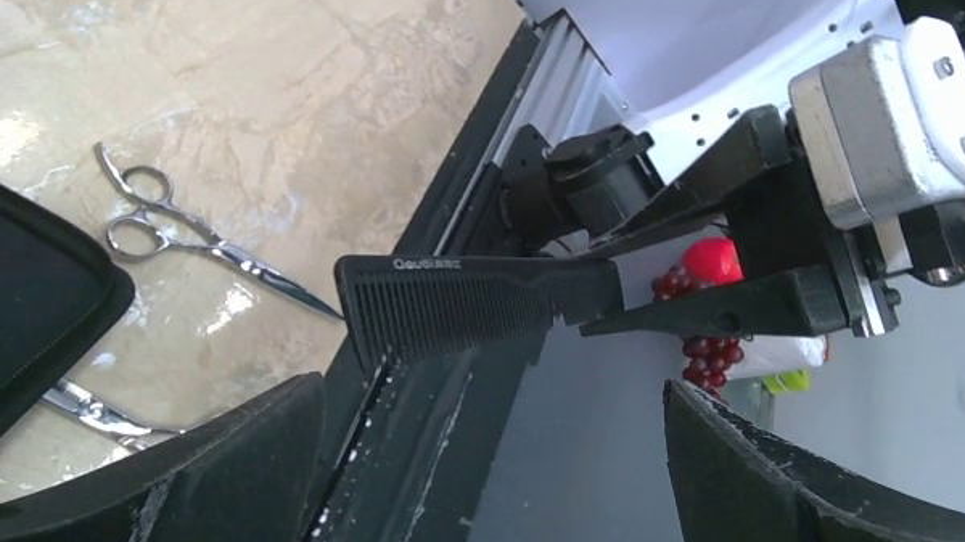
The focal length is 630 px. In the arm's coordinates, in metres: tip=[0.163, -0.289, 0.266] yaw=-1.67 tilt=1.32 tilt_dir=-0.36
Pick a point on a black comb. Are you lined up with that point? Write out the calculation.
Black comb: at (438, 306)
Going straight down, the gripper lands at: (143, 454)
Offset right in the picture ≈ 0.006 m
Offset up in the picture ≈ 0.029 m
Picture right, in the arm's axes = (cos(yaw), sin(yaw)) = (cos(-1.67), sin(-1.67)) = (-0.099, -0.995)
Picture up, in the arm's axes = (-sin(yaw), cos(yaw)) = (0.995, -0.099)
Move = offset right × picture right + offset up × picture up = 0.006 × (-0.099, -0.995) + 0.029 × (0.995, -0.099) = (0.028, -0.009) m
Target = tip + move = (0.163, -0.289) + (0.028, -0.009) = (0.191, -0.298) m
Distance to move = √(0.028² + (-0.009)²) = 0.029 m
Lined up (within 0.02 m)? 0.029 ≥ 0.02, so no
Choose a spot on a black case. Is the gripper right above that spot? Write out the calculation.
Black case: at (66, 295)
Going straight down, the gripper lands at: (143, 454)
Offset right in the picture ≈ -0.057 m
Offset up in the picture ≈ 0.058 m
Picture right, in the arm's axes = (cos(yaw), sin(yaw)) = (cos(-1.67), sin(-1.67)) = (-0.099, -0.995)
Picture up, in the arm's axes = (-sin(yaw), cos(yaw)) = (0.995, -0.099)
Move = offset right × picture right + offset up × picture up = -0.057 × (-0.099, -0.995) + 0.058 × (0.995, -0.099) = (0.063, 0.051) m
Target = tip + move = (0.163, -0.289) + (0.063, 0.051) = (0.226, -0.238) m
Distance to move = √(0.063² + 0.051²) = 0.081 m
Lined up (within 0.02 m)? 0.081 ≥ 0.02, so no
